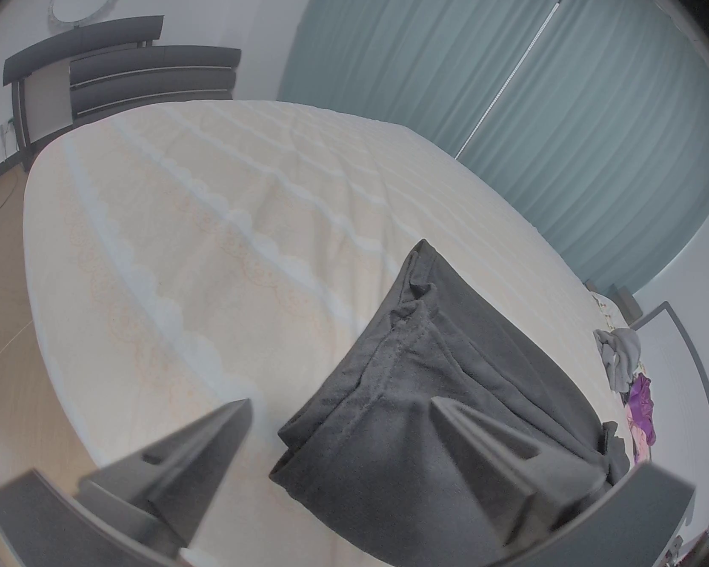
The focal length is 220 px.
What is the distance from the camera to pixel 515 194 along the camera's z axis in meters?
1.217

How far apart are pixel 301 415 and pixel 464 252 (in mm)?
273

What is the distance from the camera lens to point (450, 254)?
0.252 metres

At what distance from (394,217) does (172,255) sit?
215 mm

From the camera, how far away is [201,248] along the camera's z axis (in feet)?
0.390

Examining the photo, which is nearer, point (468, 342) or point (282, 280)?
point (282, 280)

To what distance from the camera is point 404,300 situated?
0.518 ft

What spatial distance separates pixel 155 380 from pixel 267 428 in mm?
56

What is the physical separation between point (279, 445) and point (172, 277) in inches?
4.12

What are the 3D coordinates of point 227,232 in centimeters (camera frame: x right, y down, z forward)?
(-8.5, -3.6, 13.5)

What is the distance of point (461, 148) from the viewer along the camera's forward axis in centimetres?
124.2

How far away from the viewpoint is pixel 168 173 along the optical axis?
0.144 metres

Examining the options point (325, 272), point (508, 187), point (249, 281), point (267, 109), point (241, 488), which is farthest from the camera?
point (508, 187)

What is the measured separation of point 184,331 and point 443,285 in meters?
0.190

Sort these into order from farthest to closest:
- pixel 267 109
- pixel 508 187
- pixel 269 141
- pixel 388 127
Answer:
pixel 508 187 → pixel 388 127 → pixel 267 109 → pixel 269 141

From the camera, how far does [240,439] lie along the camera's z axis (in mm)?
72

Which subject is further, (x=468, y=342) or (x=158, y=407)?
(x=468, y=342)

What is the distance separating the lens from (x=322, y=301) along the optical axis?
0.135 meters

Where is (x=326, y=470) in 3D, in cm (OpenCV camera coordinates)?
(-1.1, 7.9, 7.4)

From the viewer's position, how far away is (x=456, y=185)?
0.539m

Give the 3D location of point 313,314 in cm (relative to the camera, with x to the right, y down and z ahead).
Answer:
(-2.4, 1.8, 12.7)

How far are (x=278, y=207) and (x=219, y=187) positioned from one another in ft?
0.179

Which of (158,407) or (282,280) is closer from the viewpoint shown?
(158,407)
